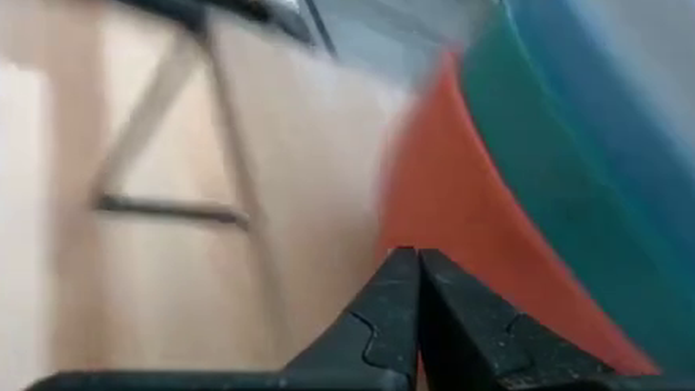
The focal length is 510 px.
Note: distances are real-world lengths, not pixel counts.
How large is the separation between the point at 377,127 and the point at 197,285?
15.1 centimetres

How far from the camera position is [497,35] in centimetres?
14.5

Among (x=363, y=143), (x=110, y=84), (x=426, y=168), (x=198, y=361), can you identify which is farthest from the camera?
(x=110, y=84)

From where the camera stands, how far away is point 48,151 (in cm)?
30.9

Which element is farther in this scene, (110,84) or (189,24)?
(189,24)

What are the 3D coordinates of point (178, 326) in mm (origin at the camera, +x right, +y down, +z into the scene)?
(-94, 73, 291)

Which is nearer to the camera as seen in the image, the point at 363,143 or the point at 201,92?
the point at 363,143

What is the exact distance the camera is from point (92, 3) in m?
0.413

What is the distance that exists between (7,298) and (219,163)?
0.564ft

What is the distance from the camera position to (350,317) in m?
0.073

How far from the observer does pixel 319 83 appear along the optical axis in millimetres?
236

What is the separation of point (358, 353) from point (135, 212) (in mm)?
288

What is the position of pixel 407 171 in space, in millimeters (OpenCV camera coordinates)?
(20, -8, 167)

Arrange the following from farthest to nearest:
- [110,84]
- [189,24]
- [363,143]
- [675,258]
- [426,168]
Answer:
1. [189,24]
2. [110,84]
3. [363,143]
4. [426,168]
5. [675,258]

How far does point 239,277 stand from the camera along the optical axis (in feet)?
1.106

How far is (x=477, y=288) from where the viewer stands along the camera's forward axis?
0.082 meters

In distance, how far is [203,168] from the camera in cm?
37.7

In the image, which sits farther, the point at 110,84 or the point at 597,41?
the point at 110,84

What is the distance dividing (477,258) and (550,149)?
0.116ft

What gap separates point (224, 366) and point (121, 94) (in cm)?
20.9

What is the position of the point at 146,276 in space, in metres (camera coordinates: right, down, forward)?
(-0.114, 0.046, 0.298)

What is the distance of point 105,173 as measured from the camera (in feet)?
1.060

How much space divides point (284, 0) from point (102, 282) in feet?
1.450
